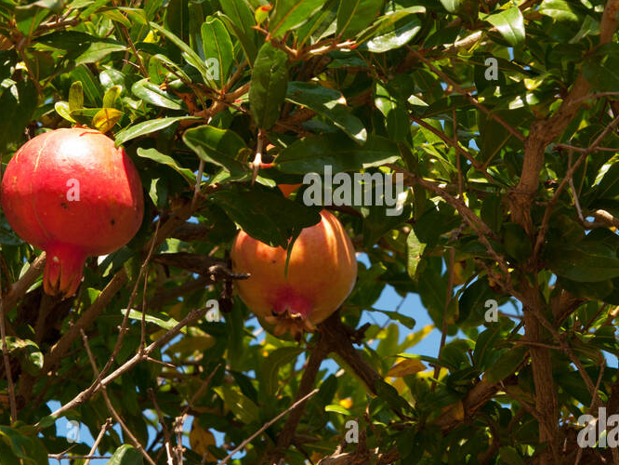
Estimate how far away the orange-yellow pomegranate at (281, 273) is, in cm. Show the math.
Endpoints: (232, 265), (357, 265)
True size ≈ 24.5 cm
Size in the image = 357 - 232 = 125 px
Focal length ≈ 1160 px
Depth = focal length * true size / size in the image = 1160 * 24.5 / 125 = 227.4 cm
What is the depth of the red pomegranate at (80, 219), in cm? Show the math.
Endpoints: (41, 133), (105, 255)
True size ≈ 22.1 cm
Size in the image = sqrt((105 - 41)^2 + (255 - 133)^2) = 138 px
Depth = focal length * true size / size in the image = 1160 * 22.1 / 138 = 185.8 cm
